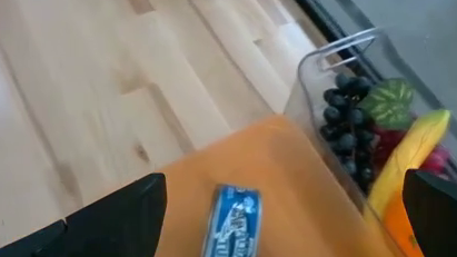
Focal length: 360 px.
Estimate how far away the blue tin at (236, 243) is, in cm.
24.0
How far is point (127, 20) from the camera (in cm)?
41.4
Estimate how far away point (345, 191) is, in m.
0.297
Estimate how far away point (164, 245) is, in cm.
30.6
